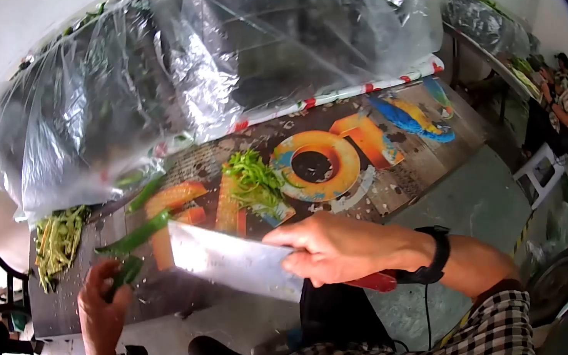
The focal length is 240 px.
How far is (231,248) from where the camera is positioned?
26.0cm

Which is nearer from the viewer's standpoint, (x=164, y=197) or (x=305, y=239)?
(x=305, y=239)

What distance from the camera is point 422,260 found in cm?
18.4

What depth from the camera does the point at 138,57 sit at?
30.3 cm

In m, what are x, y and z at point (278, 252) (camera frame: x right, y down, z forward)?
(-0.005, 0.080, 0.245)

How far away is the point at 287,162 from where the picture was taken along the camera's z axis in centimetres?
39.4

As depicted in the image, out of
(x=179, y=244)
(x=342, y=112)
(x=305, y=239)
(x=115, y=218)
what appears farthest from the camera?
(x=342, y=112)

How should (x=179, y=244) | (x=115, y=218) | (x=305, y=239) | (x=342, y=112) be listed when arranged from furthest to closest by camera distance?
(x=342, y=112) > (x=115, y=218) > (x=179, y=244) > (x=305, y=239)

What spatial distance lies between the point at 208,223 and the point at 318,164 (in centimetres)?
19.9

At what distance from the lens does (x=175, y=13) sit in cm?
27.0

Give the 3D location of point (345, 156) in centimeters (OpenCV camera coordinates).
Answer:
(10.6, -3.6, 39.7)

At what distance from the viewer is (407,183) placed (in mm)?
366

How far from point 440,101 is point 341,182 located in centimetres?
39.3

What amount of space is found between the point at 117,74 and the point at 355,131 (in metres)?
0.412

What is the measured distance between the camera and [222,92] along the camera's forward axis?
0.330m

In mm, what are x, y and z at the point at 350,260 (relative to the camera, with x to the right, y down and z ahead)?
(59, 70, 190)

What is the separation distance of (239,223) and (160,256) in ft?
0.439

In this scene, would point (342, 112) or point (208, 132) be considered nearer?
point (208, 132)

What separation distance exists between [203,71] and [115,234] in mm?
314

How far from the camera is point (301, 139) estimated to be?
419 mm

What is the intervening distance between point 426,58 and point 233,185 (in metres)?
0.655

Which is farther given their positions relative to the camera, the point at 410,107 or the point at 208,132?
the point at 410,107

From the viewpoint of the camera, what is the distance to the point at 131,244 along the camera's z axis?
1.015 ft
